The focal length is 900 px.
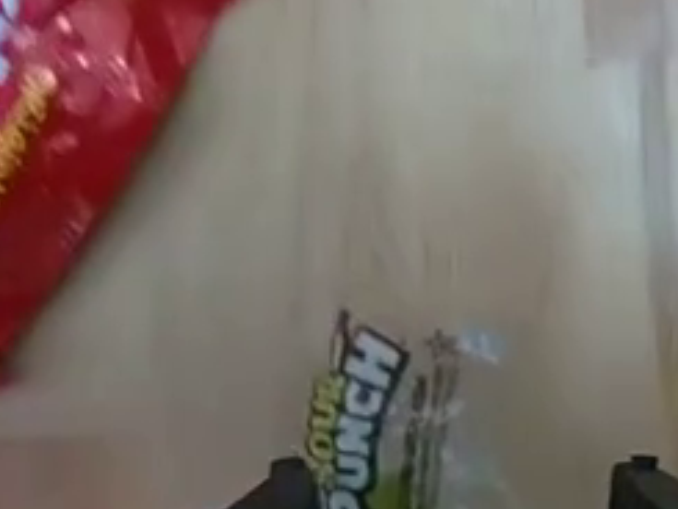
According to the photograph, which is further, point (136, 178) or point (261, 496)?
point (136, 178)

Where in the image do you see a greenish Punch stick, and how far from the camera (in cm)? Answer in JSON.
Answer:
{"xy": [374, 452], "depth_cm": 11.9}

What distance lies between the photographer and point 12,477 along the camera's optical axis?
13.4cm

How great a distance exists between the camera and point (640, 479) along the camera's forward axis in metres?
0.096

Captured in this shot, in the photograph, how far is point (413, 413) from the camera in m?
0.121

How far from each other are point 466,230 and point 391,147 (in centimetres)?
1.5

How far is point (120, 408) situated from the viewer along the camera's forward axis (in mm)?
131

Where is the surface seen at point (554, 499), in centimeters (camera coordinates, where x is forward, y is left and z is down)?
(12.0, -3.0, 3.4)

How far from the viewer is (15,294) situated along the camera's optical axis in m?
0.126

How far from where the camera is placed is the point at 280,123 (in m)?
0.126

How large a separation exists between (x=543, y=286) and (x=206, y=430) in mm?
52

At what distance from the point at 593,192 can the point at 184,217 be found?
0.185 feet

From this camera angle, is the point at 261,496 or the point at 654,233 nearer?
the point at 261,496

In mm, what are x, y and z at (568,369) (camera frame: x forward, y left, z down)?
(119, -31, 16)

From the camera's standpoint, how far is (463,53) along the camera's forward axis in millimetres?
121

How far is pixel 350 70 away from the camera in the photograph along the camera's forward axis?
0.124 metres

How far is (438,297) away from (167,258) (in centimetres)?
3.9
